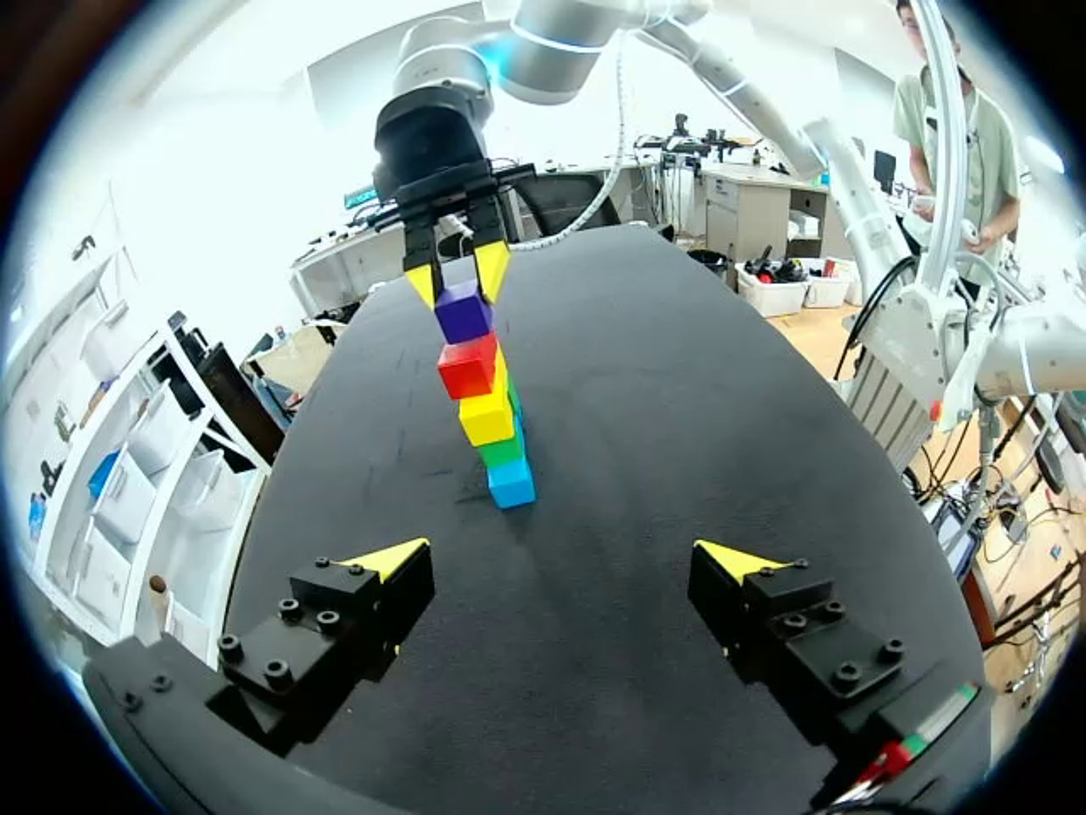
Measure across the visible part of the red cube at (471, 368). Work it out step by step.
Real size ≈ 3.7 cm
Edges: (464, 343), (479, 395)
Size in pixels = √((479 − 464)² + (395 − 343)²) = 54 px
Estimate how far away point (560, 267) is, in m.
0.620
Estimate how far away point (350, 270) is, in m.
2.760
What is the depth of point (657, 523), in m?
0.248
